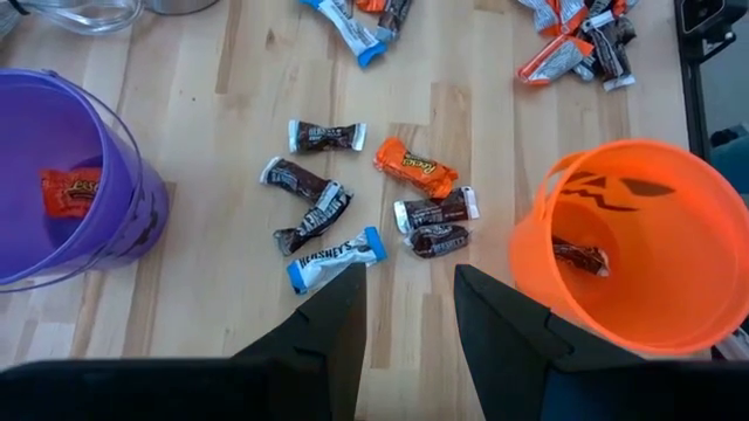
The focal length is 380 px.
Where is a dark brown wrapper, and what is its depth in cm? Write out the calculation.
Pixel: (457, 208)
Opposite edges: (395, 218), (475, 201)
Size in the image = sqrt((475 - 395)**2 + (218 - 201)**2) = 82 px
Actual size ~ 8.0 cm
Distance from the camera = focal length * actual size / size in the image = 380 * 8.0 / 82 = 37.1 cm
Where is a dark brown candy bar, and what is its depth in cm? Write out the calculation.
Pixel: (435, 240)
Opposite edges: (408, 246), (469, 233)
Size in the image = sqrt((469 - 408)**2 + (246 - 233)**2) = 62 px
Actual size ~ 5.6 cm
Distance from the camera = focal length * actual size / size in the image = 380 * 5.6 / 62 = 34.3 cm
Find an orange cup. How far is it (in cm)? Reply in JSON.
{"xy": [640, 202], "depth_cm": 32.5}
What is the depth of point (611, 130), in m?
0.40
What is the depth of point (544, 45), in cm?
41.0
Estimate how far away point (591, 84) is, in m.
0.40
